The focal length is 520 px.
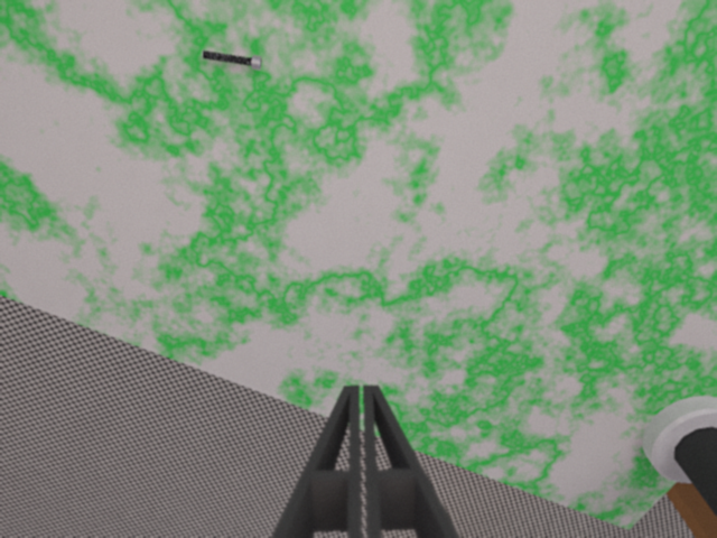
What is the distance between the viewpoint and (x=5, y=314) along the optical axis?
1.300 m

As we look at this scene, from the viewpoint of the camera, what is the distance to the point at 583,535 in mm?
1647

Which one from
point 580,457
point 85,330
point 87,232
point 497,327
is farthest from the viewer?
point 85,330

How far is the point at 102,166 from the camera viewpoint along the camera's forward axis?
0.390m

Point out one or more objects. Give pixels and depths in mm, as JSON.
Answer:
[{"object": "bolt", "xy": [234, 58], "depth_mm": 353}]

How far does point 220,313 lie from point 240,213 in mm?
92

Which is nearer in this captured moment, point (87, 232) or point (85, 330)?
point (87, 232)

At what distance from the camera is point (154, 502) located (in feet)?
5.155

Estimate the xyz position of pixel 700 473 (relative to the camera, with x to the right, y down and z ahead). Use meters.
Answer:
(0.292, 0.174, 0.447)

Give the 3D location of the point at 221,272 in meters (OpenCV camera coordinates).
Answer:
(-0.112, 0.003, 0.427)

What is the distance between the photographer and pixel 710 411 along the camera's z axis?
46.7 centimetres

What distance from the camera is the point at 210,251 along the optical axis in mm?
419

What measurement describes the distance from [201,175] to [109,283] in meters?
0.124

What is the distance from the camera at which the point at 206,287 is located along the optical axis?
432 mm

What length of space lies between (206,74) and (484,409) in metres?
0.368

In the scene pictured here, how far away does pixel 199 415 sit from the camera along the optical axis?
4.712 ft

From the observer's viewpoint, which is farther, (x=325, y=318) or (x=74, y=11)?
(x=325, y=318)

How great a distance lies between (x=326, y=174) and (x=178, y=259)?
0.139m
